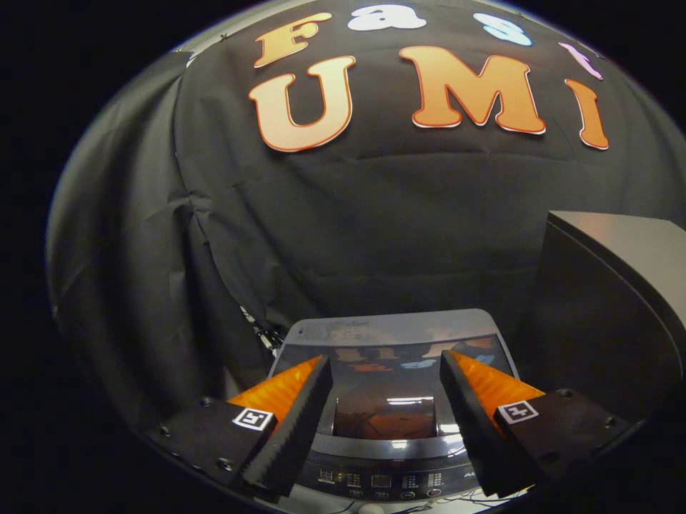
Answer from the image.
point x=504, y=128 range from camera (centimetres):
39.1
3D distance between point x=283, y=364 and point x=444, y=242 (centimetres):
52.6
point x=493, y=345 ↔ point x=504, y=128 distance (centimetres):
59.3
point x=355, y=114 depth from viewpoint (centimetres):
48.2
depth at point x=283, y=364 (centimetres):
33.6
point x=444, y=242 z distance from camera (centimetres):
59.1
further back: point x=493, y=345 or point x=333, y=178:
point x=333, y=178
